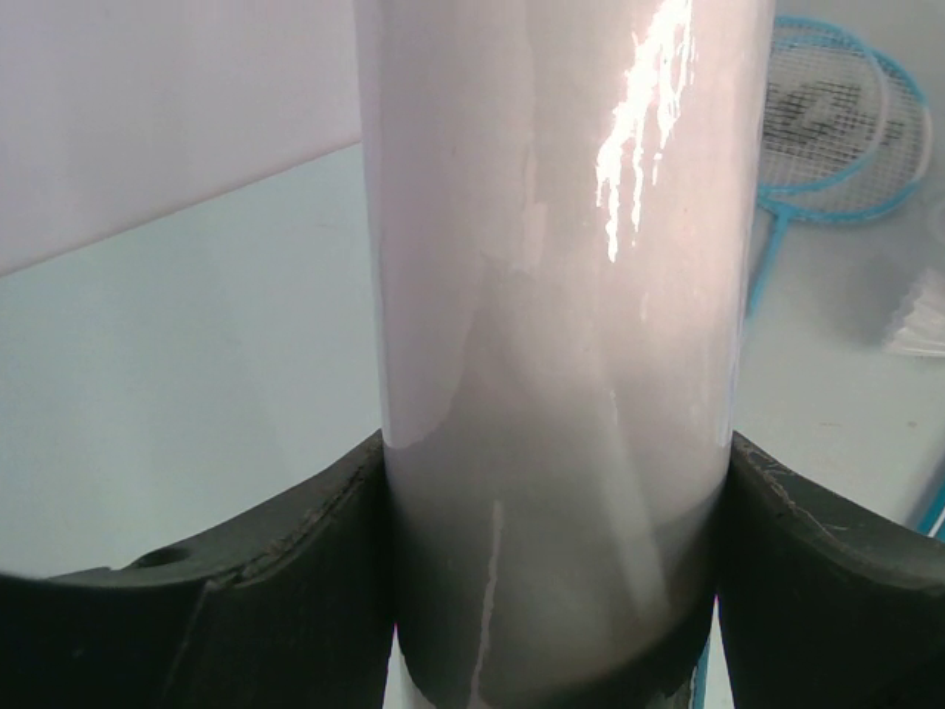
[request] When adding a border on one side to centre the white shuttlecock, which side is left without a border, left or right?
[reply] left
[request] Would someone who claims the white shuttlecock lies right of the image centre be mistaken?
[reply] no
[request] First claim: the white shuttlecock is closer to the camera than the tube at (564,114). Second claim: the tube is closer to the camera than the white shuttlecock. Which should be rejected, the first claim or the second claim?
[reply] the first claim
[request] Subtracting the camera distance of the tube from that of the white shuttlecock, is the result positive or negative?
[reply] positive
